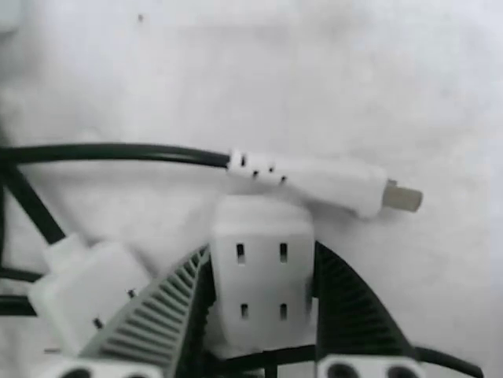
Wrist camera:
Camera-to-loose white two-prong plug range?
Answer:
About 9.8 cm.
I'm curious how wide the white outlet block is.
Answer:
About 2.8 cm.
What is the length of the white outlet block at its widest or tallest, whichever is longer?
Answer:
I'd put the white outlet block at 4.8 cm.
